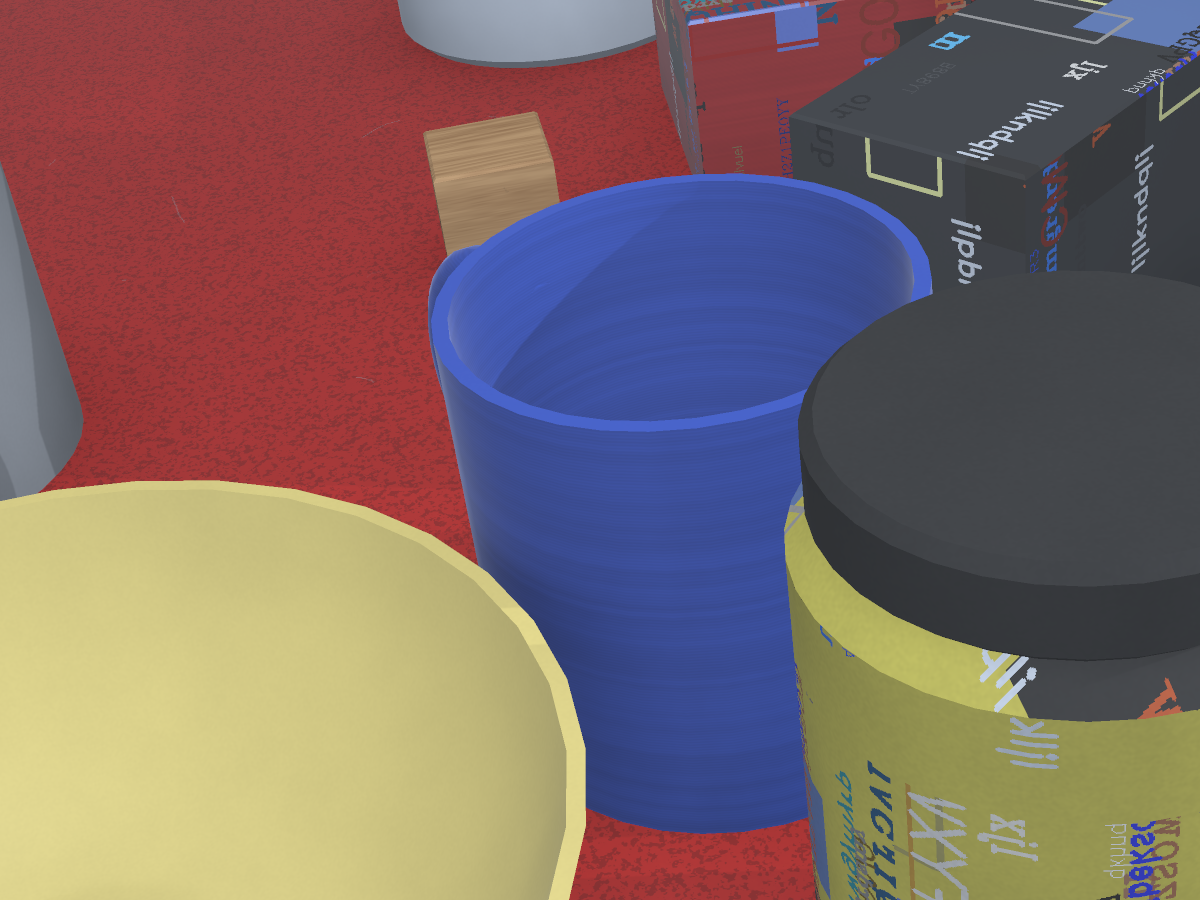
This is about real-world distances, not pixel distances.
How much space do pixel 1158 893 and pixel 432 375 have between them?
299 mm

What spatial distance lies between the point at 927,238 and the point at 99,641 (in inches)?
7.70

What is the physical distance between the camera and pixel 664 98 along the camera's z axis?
636 mm

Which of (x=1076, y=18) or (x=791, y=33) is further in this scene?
(x=791, y=33)

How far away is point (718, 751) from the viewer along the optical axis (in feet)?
1.159

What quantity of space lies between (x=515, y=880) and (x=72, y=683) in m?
0.116

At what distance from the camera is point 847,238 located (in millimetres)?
374

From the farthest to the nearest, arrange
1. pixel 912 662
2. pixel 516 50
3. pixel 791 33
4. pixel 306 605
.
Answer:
pixel 516 50 > pixel 791 33 > pixel 306 605 > pixel 912 662

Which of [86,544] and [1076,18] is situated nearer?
[86,544]

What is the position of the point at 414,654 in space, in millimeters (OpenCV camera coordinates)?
(-34, 38, 360)

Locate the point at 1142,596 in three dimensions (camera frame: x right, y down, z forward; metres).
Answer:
(0.062, 0.017, 0.223)

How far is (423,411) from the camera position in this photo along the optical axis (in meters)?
0.498

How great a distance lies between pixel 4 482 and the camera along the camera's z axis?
48.0cm

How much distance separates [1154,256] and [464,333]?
0.595ft

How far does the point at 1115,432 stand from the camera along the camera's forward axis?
243 millimetres

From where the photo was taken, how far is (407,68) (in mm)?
682

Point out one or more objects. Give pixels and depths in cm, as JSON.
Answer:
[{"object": "block", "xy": [489, 176], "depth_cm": 53.3}]

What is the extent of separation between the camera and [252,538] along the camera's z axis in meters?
0.378
